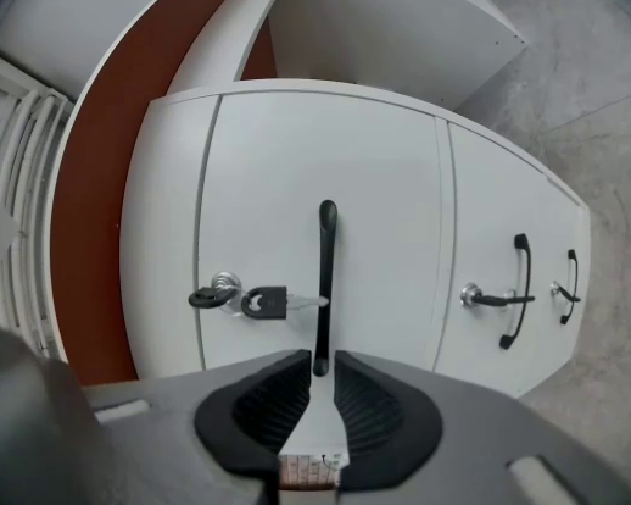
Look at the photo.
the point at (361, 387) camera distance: 7.2 cm
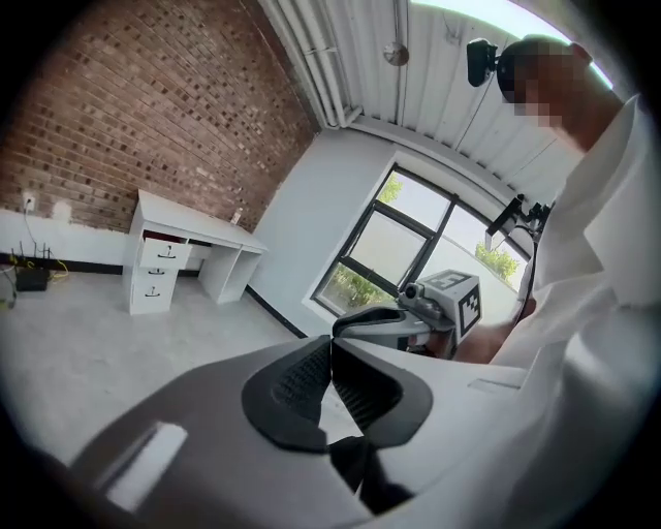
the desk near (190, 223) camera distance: 85.7 cm
